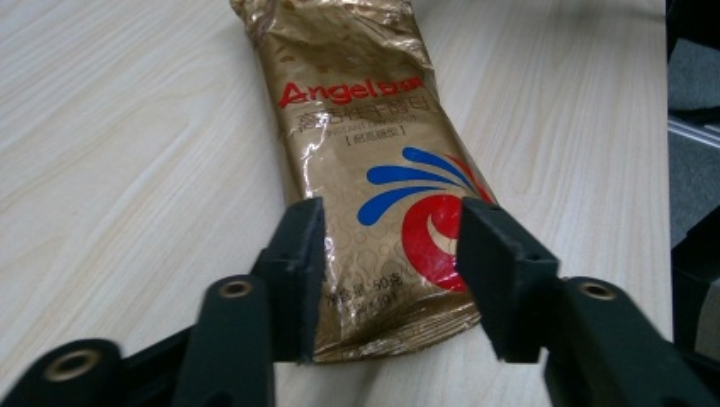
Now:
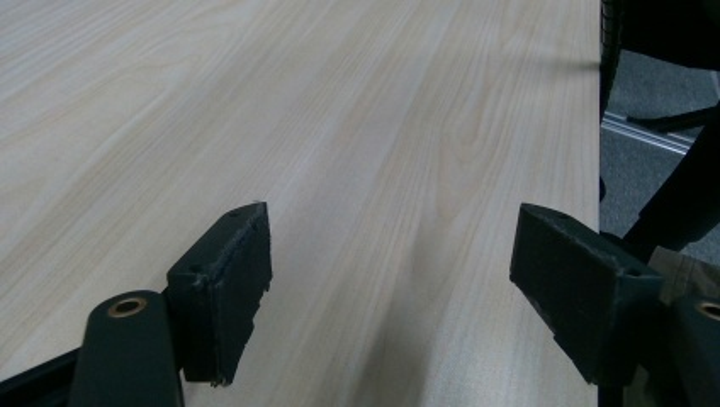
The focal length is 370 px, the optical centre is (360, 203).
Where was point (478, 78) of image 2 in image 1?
[530, 108]
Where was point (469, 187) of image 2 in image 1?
hidden
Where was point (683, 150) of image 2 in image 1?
out of view
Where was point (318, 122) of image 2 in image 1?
hidden
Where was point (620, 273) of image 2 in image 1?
on the gripper
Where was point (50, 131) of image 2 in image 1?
[67, 178]
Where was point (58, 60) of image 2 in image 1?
[74, 89]
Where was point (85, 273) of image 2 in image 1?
hidden
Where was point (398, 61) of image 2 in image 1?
[441, 88]
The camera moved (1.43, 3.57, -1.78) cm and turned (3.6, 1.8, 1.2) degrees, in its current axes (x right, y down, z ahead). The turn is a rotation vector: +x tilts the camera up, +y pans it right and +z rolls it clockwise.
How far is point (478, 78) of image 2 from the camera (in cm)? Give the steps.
In image 1: (530, 108)
Lens distortion: small
Without the rotation = (530, 108) rotated by (-3.6, -1.8, -1.2) degrees = (512, 130)
Disparity in y = 130 − 78 = 52 px
Pixels from centre = 130 − 203 = -73 px
Depth = (focal length × move down − pixels from centre × move ahead) ÷ disparity = (370 × 3.57 − (-73) × (-1.78)) ÷ 52 = (1320.9 − 129.94) ÷ 52 = 1190.96 ÷ 52 = 22.9 cm
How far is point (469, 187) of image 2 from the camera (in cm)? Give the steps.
In image 1: hidden, so can't triangulate
Depth ≈ 17.9 cm
